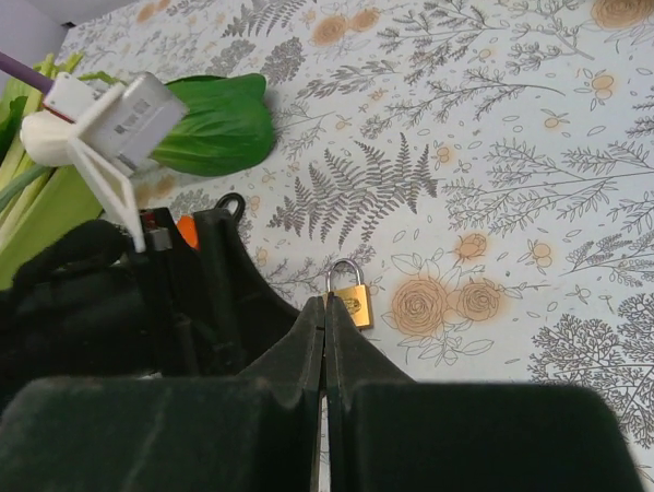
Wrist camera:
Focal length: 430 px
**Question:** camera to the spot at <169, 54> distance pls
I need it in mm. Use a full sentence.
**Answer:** The distance between the lens and the spot at <169, 54> is 595 mm.

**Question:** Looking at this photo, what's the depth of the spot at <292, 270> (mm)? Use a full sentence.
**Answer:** The camera is separated from the spot at <292, 270> by 367 mm.

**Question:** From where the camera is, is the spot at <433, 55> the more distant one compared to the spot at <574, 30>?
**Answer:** Yes.

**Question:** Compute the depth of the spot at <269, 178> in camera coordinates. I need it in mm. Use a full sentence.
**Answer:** The distance between the lens and the spot at <269, 178> is 418 mm.

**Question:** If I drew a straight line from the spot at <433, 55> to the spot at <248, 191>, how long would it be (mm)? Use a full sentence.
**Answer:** The segment joining the spot at <433, 55> and the spot at <248, 191> has a length of 212 mm.

